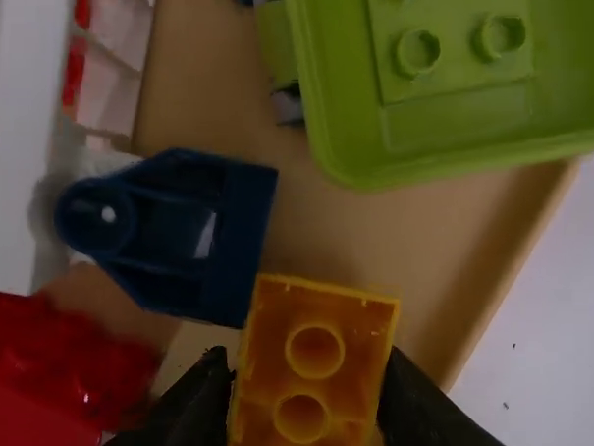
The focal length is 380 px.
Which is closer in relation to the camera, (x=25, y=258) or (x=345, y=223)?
(x=25, y=258)

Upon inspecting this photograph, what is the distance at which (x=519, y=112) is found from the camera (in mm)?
72

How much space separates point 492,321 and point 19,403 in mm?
120

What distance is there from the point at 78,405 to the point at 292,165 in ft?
0.250

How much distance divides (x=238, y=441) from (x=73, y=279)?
6.6 centimetres

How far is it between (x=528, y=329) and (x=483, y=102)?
6.8cm

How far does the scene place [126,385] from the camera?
95mm

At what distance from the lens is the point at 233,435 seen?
0.081 metres

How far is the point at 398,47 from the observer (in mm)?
71

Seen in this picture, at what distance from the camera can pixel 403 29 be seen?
7.2cm

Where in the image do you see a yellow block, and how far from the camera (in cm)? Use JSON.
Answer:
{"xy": [350, 403], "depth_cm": 8.2}

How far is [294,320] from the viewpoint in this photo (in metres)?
0.082

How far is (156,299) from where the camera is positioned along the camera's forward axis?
74mm

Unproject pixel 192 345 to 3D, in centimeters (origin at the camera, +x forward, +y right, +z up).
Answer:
(11.0, -3.0, -3.5)

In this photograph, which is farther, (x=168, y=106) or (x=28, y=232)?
(x=168, y=106)

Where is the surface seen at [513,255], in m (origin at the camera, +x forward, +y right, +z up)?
(0.097, 0.055, -0.008)

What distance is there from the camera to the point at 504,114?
0.073 metres
